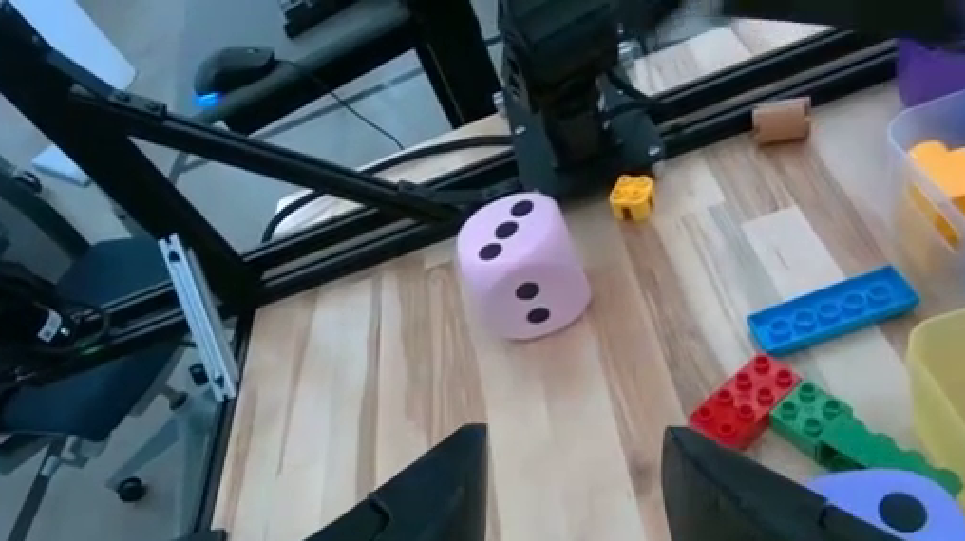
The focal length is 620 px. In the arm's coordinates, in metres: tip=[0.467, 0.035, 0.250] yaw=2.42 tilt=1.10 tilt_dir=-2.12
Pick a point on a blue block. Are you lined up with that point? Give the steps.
Blue block: pixel (832, 308)
Spot straight below the gripper: below the image
Gap right in the image ≈ 0.117 m
Gap up in the image ≈ 0.217 m
Image right, in the arm's axes = (cos(yaw), sin(yaw)) = (cos(2.42), sin(2.42)) = (-0.751, 0.661)
Image up, in the arm's axes = (-sin(yaw), cos(yaw)) = (-0.661, -0.751)
Move = gap right × image right + gap up × image up = 0.117 × (-0.751, 0.661) + 0.217 × (-0.661, -0.751) = (-0.231, -0.086) m
New position = tip + move = (0.467, 0.035) + (-0.231, -0.086) = (0.236, -0.051) m
Distance to move = √((-0.231)² + (-0.086)²) = 0.246 m
Lined up (within 0.02 m)? 0.246 ≥ 0.02, so no
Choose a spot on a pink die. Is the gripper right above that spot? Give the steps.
Pink die: pixel (523, 270)
Spot straight below the gripper: below the image
Gap right in the image ≈ -0.072 m
Gap up in the image ≈ 0.255 m
Image right, in the arm's axes = (cos(yaw), sin(yaw)) = (cos(2.42), sin(2.42)) = (-0.751, 0.661)
Image up, in the arm's axes = (-sin(yaw), cos(yaw)) = (-0.661, -0.751)
Move = gap right × image right + gap up × image up = -0.072 × (-0.751, 0.661) + 0.255 × (-0.661, -0.751) = (-0.114, -0.239) m
New position = tip + move = (0.467, 0.035) + (-0.114, -0.239) = (0.353, -0.204) m
Distance to move = √((-0.114)² + (-0.239)²) = 0.265 m
Lined up (within 0.02 m)? 0.265 ≥ 0.02, so no
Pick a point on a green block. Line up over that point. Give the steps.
Green block: pixel (842, 435)
Spot straight below the gripper: below the image
Gap right in the image ≈ 0.090 m
Gap up in the image ≈ 0.118 m
Image right, in the arm's axes = (cos(yaw), sin(yaw)) = (cos(2.42), sin(2.42)) = (-0.751, 0.661)
Image up, in the arm's axes = (-sin(yaw), cos(yaw)) = (-0.661, -0.751)
Move = gap right × image right + gap up × image up = 0.090 × (-0.751, 0.661) + 0.118 × (-0.661, -0.751) = (-0.146, -0.029) m
New position = tip + move = (0.467, 0.035) + (-0.146, -0.029) = (0.321, 0.006) m
Distance to move = √((-0.146)² + (-0.029)²) = 0.149 m
Lined up already (within 0.02 m)? 0.149 ≥ 0.02, so no
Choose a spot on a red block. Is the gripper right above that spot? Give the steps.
Red block: pixel (741, 401)
Spot straight below the gripper: below the image
Gap right in the image ≈ 0.046 m
Gap up in the image ≈ 0.156 m
Image right, in the arm's axes = (cos(yaw), sin(yaw)) = (cos(2.42), sin(2.42)) = (-0.751, 0.661)
Image up, in the arm's axes = (-sin(yaw), cos(yaw)) = (-0.661, -0.751)
Move = gap right × image right + gap up × image up = 0.046 × (-0.751, 0.661) + 0.156 × (-0.661, -0.751) = (-0.138, -0.087) m
New position = tip + move = (0.467, 0.035) + (-0.138, -0.087) = (0.329, -0.052) m
Distance to move = √((-0.138)² + (-0.087)²) = 0.163 m
Lined up (within 0.02 m)? 0.163 ≥ 0.02, so no
